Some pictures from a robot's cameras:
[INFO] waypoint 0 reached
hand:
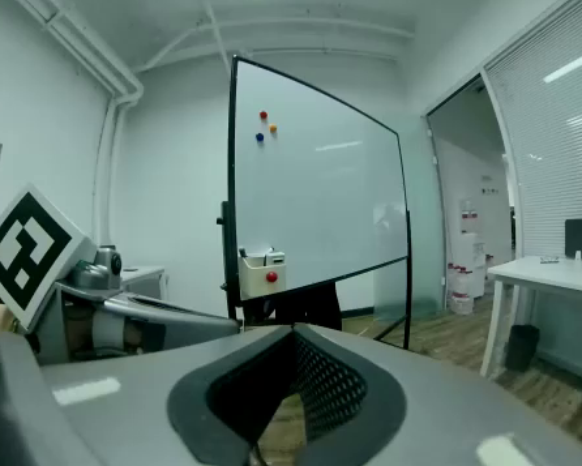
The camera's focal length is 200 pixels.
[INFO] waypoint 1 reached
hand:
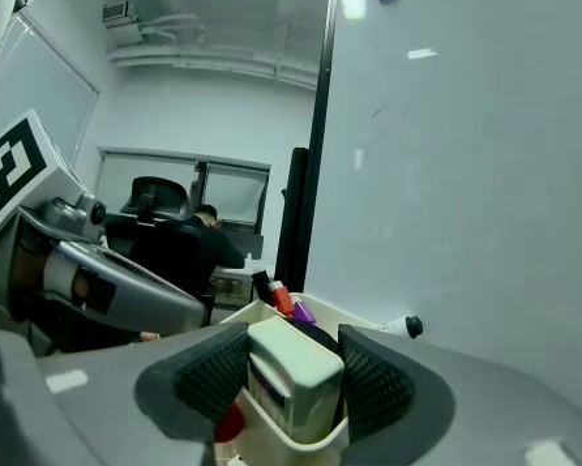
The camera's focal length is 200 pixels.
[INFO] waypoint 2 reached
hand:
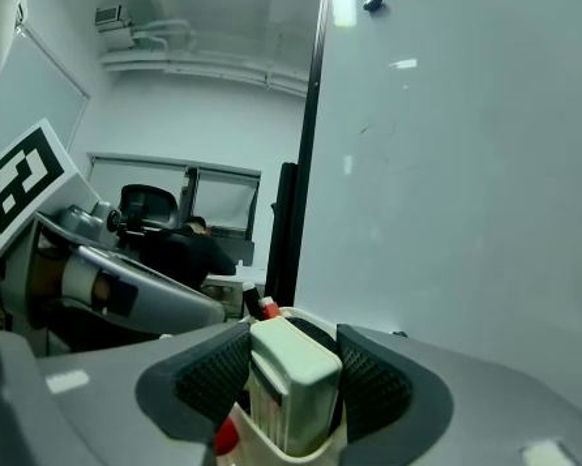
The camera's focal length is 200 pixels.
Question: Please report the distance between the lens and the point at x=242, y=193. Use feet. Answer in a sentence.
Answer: The distance between the lens and the point at x=242, y=193 is 7.6 feet.

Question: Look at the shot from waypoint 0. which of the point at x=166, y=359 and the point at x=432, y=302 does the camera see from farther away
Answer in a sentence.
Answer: Comparing the point at x=432, y=302 and the point at x=166, y=359, the more distant object is the point at x=432, y=302.

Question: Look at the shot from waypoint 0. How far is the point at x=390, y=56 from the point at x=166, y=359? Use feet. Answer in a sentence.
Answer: Taking depth into account, the point at x=390, y=56 and the point at x=166, y=359 are 11.8 feet apart.

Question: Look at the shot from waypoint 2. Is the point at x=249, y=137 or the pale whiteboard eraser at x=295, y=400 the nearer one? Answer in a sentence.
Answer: Depth-wise, of the point at x=249, y=137 and the pale whiteboard eraser at x=295, y=400, the nearer is the pale whiteboard eraser at x=295, y=400.

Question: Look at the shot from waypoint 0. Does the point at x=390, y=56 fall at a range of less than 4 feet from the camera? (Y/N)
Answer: N

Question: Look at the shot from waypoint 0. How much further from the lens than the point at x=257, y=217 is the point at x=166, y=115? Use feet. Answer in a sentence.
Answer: The front-to-back separation from the point at x=257, y=217 back to the point at x=166, y=115 is 4.3 feet.

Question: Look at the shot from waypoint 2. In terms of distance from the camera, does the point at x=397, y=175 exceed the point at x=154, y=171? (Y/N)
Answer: N

